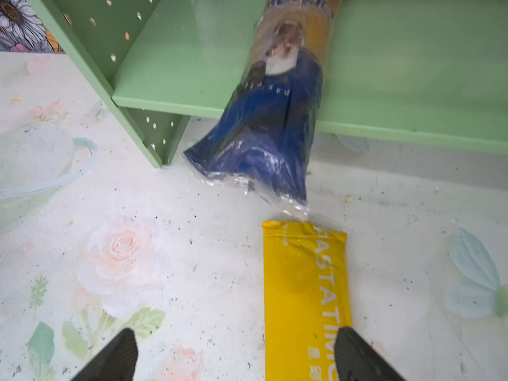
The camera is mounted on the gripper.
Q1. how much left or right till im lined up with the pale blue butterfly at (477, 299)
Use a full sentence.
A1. The lateral offset of the pale blue butterfly at (477, 299) from the gripper fingertips is 9.1 inches to the right.

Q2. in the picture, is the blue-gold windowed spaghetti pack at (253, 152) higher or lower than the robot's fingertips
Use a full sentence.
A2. The blue-gold windowed spaghetti pack at (253, 152) is higher in the picture.

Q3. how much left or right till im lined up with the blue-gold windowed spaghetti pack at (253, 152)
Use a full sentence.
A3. The lateral offset of the blue-gold windowed spaghetti pack at (253, 152) from the gripper fingertips is 0.5 inches to the right.

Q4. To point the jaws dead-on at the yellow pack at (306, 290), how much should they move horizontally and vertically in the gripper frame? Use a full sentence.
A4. To line the gripper up with the yellow pack at (306, 290) in its own frame, it should move 2.6 inches to the right and 3.1 inches down.

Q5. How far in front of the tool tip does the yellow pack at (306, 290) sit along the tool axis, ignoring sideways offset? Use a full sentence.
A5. The gripper's remaining advance to be level with the yellow pack at (306, 290) is 4.1 inches.

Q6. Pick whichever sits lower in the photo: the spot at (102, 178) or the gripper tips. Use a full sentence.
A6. In the photo, the gripper tips appear lower than the spot at (102, 178).

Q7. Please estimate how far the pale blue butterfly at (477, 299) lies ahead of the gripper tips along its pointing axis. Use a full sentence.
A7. Moving straight along its axis, the tool tip reaches the level of the pale blue butterfly at (477, 299) after 4.0 inches.

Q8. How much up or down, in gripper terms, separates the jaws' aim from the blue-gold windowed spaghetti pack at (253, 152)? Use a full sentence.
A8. In the end effector frame, the vertical misalignment between the approach axis and the blue-gold windowed spaghetti pack at (253, 152) is 2.0 inches up.

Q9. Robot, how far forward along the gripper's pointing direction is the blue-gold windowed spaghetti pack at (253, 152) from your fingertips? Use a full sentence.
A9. The gripper's remaining advance to be level with the blue-gold windowed spaghetti pack at (253, 152) is 2.7 inches.

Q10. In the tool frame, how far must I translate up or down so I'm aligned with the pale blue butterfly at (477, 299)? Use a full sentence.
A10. In the gripper frame, the vertical correction needed to align with the pale blue butterfly at (477, 299) is 3.6 inches down.

